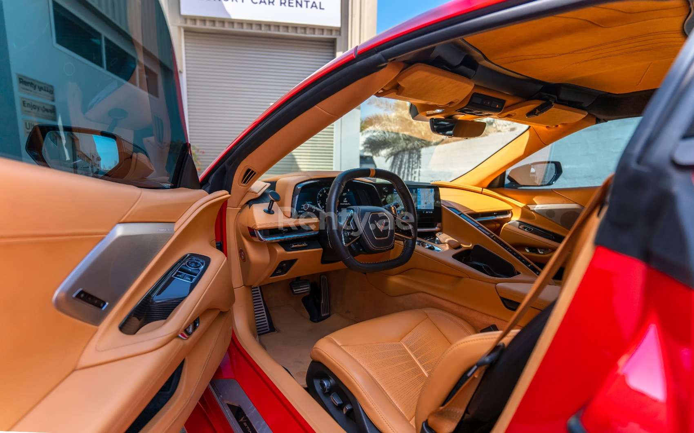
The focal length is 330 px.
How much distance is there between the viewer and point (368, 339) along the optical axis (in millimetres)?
1360

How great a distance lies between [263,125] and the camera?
51.4 inches

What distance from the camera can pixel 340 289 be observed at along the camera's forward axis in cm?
249

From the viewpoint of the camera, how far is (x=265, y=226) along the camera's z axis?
174 cm

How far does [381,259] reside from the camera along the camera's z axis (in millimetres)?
2215

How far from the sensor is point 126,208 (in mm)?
905

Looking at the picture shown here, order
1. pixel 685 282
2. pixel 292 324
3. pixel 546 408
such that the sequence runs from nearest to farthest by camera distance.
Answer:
pixel 685 282
pixel 546 408
pixel 292 324

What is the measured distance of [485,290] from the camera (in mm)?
1770

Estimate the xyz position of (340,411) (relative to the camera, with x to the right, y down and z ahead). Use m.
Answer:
(-0.02, 0.68, 1.17)

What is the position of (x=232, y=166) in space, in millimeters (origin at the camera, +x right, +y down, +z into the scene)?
(-508, -224, 1484)

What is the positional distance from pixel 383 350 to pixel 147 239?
3.05 ft

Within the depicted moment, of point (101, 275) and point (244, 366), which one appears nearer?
point (101, 275)

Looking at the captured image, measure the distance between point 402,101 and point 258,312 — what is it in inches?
61.3

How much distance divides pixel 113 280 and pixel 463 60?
127cm

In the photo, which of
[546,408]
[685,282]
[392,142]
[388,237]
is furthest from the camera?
[392,142]

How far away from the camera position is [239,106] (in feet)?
24.4

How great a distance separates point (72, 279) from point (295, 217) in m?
1.17

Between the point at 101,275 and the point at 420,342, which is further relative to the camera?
the point at 420,342

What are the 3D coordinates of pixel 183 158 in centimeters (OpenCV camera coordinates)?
(-62, -22, 127)

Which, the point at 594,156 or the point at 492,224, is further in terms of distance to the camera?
the point at 492,224

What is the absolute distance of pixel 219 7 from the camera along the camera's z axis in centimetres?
670

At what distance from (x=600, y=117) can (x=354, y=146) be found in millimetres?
5643

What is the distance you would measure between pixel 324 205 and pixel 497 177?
2.04 meters
